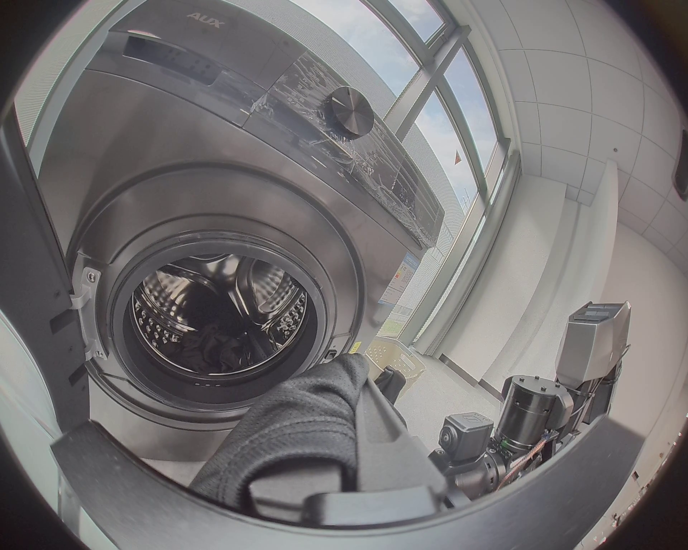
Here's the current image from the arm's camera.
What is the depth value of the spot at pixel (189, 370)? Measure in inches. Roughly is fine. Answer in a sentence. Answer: From the lens, the spot at pixel (189, 370) is about 11 in away.
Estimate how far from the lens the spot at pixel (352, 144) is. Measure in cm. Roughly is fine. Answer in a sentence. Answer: Relative to the camera, the spot at pixel (352, 144) sits at a depth of 18 cm.
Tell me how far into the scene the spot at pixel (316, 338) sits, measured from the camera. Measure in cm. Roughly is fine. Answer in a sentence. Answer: Looking through the camera, the spot at pixel (316, 338) is about 31 cm away.
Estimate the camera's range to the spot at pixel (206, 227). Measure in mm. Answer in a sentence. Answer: Looking through the camera, the spot at pixel (206, 227) is about 157 mm away.
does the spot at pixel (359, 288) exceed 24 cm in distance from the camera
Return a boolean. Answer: true
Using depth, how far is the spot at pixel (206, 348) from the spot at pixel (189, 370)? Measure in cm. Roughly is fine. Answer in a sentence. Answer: The 3D distance between the spot at pixel (206, 348) and the spot at pixel (189, 370) comes to 8 cm.
